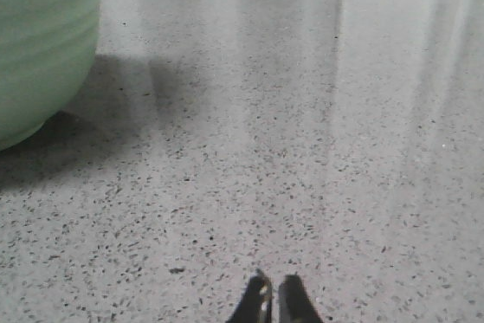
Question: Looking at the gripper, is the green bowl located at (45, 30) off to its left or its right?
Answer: Left!

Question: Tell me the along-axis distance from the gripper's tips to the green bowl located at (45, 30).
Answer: About 11.7 centimeters, forward only.

